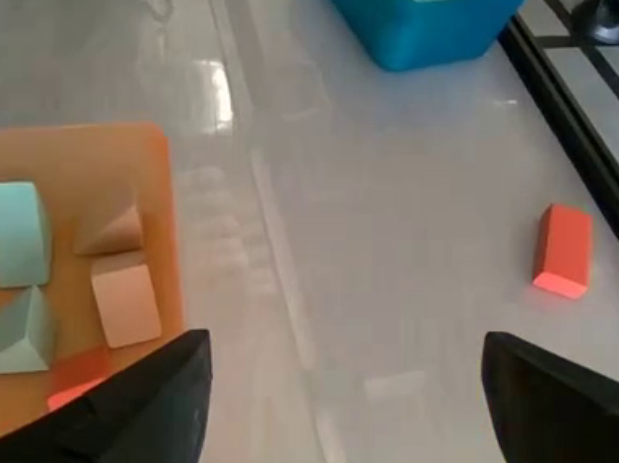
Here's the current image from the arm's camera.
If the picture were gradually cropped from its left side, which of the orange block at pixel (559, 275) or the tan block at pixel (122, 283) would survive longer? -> The orange block
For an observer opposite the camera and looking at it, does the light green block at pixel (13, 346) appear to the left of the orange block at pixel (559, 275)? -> No
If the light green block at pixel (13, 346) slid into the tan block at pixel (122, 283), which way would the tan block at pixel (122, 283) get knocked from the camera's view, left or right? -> Right
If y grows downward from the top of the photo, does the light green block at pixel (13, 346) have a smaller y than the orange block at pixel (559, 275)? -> No
